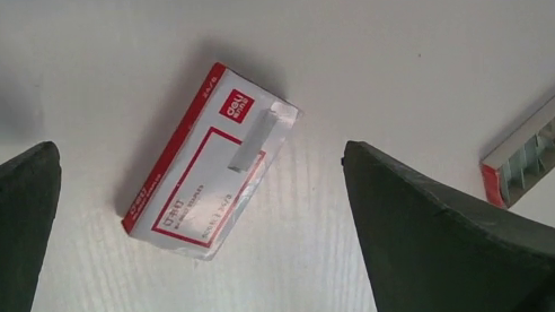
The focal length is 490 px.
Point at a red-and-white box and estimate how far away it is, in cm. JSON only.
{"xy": [238, 120], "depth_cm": 17.4}
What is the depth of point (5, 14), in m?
0.14
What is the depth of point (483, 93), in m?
0.24
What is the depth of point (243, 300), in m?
0.22
